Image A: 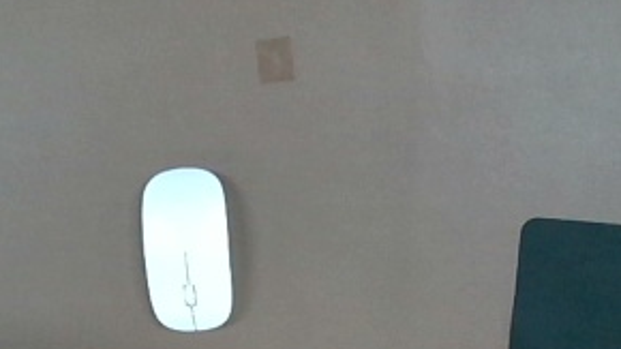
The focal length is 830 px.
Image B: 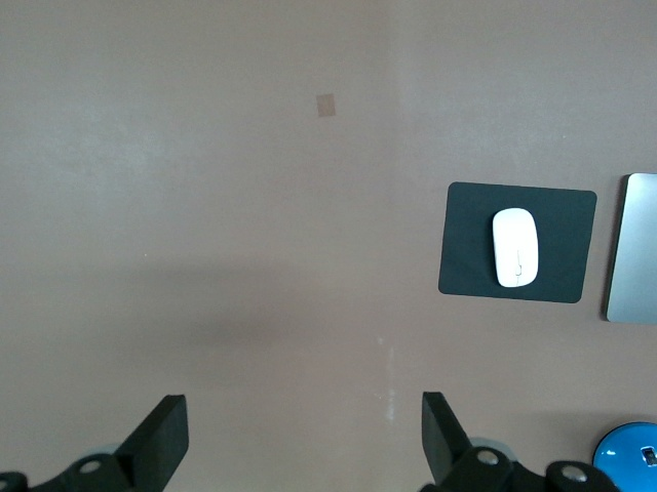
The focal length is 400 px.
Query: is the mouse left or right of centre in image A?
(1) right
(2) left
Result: 2
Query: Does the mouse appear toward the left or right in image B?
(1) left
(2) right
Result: 2
